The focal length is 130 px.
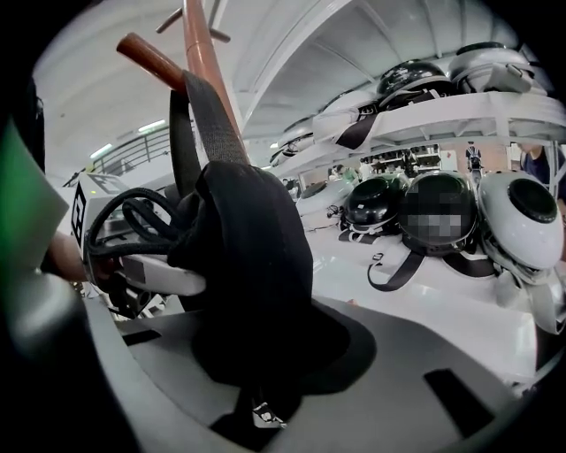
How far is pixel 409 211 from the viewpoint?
36.9 centimetres

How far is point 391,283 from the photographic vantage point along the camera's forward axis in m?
0.32

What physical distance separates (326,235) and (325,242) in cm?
6.3

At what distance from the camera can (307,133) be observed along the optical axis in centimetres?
64.8

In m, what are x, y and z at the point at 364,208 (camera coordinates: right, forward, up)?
(0.365, 0.553, 0.091)

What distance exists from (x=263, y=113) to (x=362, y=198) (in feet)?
2.69

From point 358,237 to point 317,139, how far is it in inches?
17.08

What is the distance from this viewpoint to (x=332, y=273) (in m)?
0.51

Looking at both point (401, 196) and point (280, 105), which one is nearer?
point (401, 196)

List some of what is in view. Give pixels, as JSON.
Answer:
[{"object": "backpack", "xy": [251, 257]}, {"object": "peg", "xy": [149, 55]}]

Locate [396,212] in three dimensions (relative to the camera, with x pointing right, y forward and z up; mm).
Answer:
(497, 492, 69)

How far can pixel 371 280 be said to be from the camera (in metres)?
0.37

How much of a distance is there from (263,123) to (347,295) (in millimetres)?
1197

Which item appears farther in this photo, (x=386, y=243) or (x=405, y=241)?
(x=386, y=243)

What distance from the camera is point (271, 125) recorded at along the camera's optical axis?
954 mm

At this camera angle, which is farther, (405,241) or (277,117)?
(277,117)

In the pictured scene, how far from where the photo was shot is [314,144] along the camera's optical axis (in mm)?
448

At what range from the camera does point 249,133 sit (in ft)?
3.15
